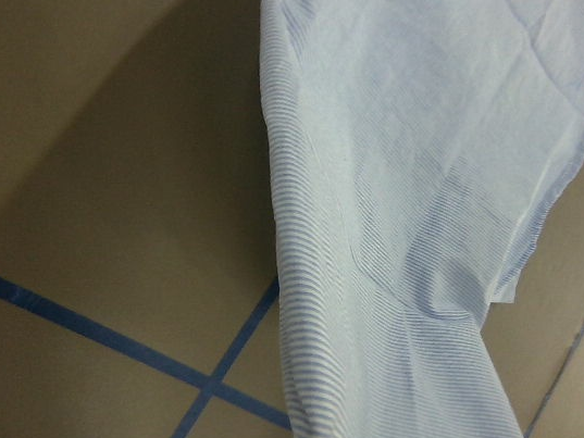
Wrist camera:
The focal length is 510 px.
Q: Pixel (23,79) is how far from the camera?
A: Around 24.9 centimetres.
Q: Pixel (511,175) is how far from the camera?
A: Around 43.9 centimetres.
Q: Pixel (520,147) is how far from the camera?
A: Around 43.8 centimetres.
